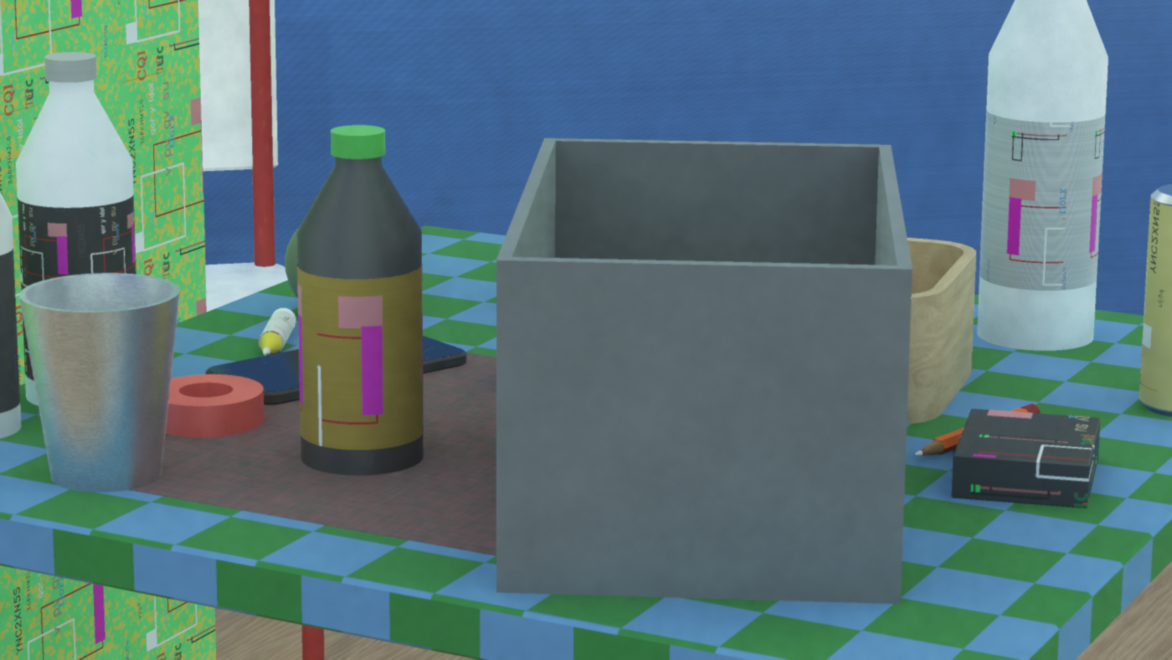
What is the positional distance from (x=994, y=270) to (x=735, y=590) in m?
0.524

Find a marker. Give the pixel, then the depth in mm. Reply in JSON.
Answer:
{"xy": [277, 332], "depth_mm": 1905}

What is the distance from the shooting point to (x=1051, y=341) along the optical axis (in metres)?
1.930

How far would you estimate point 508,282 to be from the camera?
4.736 feet

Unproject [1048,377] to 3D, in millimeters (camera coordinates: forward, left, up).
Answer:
(1871, -290, -30)

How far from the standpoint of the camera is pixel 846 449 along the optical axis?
145.4cm

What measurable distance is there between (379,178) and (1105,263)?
320.3 centimetres

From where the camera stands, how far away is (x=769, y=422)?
145.3 centimetres

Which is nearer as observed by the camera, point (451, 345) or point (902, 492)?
point (902, 492)

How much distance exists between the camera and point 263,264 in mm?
4000

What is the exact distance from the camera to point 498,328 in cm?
145.0

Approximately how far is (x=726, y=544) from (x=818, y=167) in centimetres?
32.3

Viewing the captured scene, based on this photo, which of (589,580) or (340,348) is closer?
(589,580)

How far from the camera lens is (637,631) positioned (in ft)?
4.705

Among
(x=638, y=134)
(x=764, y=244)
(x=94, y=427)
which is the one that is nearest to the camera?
(x=94, y=427)

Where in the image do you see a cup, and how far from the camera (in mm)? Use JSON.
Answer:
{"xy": [102, 375], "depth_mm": 1609}

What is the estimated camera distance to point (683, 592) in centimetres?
147.9

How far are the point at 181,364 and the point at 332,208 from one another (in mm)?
285

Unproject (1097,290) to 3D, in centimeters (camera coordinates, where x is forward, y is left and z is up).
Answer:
(472.0, -80.9, 6.3)
